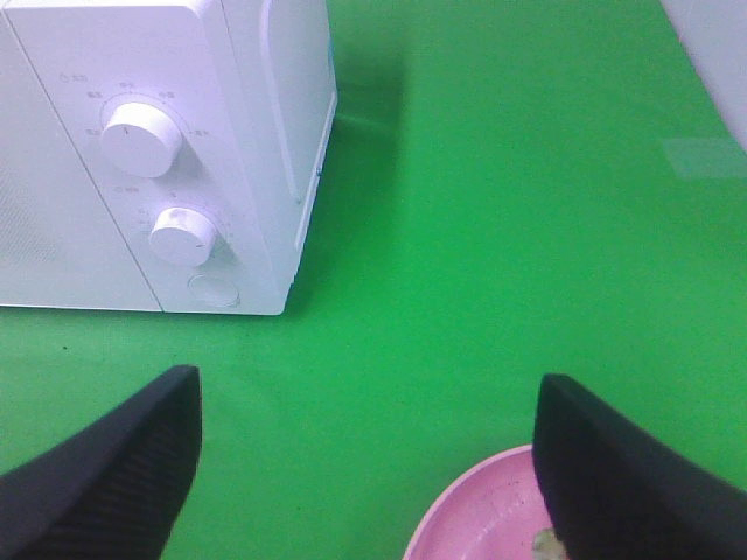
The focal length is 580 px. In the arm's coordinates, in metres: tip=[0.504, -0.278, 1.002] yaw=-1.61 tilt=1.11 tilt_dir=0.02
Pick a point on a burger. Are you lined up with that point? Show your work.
Burger: at (544, 544)
Where the gripper would land, going straight down: below the image
Offset right in the image ≈ 0.072 m
Offset up in the image ≈ 0.043 m
Image right, in the arm's axes = (cos(yaw), sin(yaw)) = (cos(-1.61), sin(-1.61)) = (-0.039, -0.999)
Image up, in the arm's axes = (-sin(yaw), cos(yaw)) = (0.999, -0.039)
Move = offset right × image right + offset up × image up = 0.072 × (-0.039, -0.999) + 0.043 × (0.999, -0.039) = (0.040, -0.074) m
New position = tip + move = (0.504, -0.278) + (0.040, -0.074) = (0.544, -0.352) m
Length of the move = √(0.040² + (-0.074)²) = 0.084 m
Lined up (within 0.02 m)? 0.084 ≥ 0.02, so no
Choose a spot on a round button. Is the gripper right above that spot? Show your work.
Round button: at (215, 288)
Where the gripper would land, going straight down: below the image
Offset right in the image ≈ -0.124 m
Offset up in the image ≈ 0.198 m
Image right, in the arm's axes = (cos(yaw), sin(yaw)) = (cos(-1.61), sin(-1.61)) = (-0.039, -0.999)
Image up, in the arm's axes = (-sin(yaw), cos(yaw)) = (0.999, -0.039)
Move = offset right × image right + offset up × image up = -0.124 × (-0.039, -0.999) + 0.198 × (0.999, -0.039) = (0.203, 0.116) m
New position = tip + move = (0.504, -0.278) + (0.203, 0.116) = (0.707, -0.162) m
Length of the move = √(0.203² + 0.116²) = 0.234 m
Lined up (within 0.02 m)? 0.234 ≥ 0.02, so no
